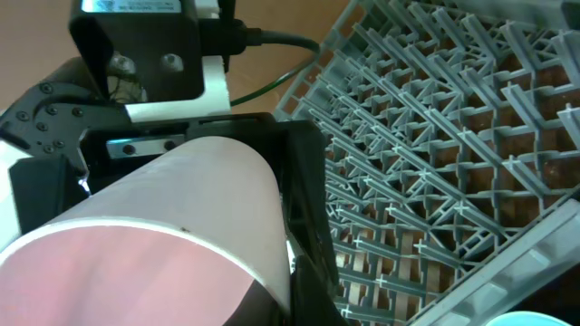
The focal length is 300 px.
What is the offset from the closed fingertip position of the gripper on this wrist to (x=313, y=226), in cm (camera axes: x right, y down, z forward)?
(1.1, -0.7, 3.0)

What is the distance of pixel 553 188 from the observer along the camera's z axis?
0.282m

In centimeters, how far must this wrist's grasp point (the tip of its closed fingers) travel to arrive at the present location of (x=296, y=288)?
2.5

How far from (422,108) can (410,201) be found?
14.3 centimetres

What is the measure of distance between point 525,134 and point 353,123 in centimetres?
26.5

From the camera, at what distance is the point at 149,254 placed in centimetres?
11.1

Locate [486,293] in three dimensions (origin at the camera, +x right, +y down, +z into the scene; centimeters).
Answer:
(16.5, 11.0, 24.2)

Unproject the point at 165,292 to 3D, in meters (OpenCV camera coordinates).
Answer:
(-0.046, 0.049, 0.110)

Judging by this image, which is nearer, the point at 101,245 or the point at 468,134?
the point at 101,245

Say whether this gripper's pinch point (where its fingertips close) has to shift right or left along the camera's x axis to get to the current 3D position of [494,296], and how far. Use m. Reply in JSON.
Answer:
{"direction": "right", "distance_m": 0.173}

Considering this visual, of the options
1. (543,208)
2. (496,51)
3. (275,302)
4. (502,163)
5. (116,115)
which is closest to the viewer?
(275,302)

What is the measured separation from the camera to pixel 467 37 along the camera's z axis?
41.2 cm

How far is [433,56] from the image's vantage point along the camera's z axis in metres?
0.435

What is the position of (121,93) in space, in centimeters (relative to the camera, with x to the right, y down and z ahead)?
(-7.8, -3.2, 13.7)

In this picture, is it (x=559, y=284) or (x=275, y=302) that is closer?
(x=275, y=302)

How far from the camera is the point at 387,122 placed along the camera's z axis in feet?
1.571

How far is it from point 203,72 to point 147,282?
0.092 m

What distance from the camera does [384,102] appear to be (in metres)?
0.515

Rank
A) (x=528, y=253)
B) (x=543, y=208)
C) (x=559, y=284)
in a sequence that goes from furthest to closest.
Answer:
(x=543, y=208) > (x=559, y=284) > (x=528, y=253)

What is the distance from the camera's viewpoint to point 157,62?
0.409 feet

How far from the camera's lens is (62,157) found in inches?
5.05

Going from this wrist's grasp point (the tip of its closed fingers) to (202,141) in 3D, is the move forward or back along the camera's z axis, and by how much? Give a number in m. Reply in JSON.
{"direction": "forward", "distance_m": 0.040}

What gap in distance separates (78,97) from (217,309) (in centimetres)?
16.3

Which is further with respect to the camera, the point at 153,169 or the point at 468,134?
the point at 468,134

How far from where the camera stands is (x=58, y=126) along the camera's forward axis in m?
0.188

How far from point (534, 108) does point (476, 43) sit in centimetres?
14.6

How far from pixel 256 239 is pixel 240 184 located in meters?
0.027
